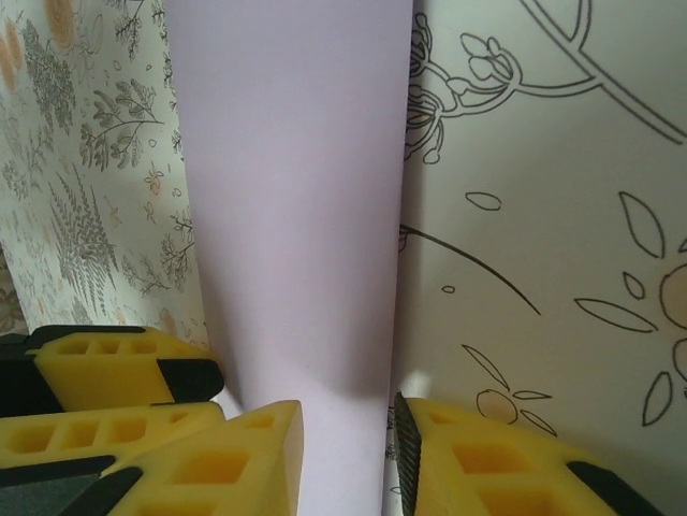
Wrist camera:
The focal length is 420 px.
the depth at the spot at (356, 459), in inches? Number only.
4.7
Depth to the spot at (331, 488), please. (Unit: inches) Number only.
5.3
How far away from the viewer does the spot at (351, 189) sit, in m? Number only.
0.092
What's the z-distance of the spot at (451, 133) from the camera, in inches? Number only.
3.0
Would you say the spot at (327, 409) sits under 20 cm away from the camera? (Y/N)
Y.
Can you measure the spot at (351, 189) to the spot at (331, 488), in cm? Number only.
9.8
